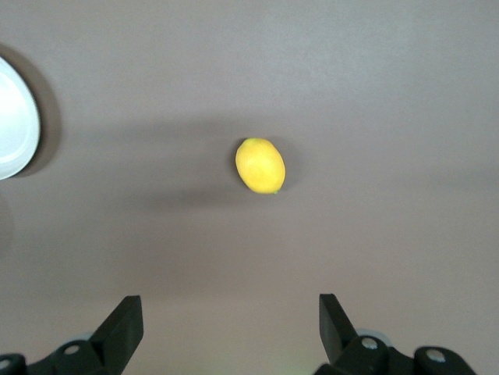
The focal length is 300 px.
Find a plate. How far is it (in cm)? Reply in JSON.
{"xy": [19, 119], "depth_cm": 42.9}
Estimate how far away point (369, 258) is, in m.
0.495
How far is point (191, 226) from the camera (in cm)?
48.5
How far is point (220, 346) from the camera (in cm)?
55.7
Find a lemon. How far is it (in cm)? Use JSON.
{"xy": [259, 160], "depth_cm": 40.9}
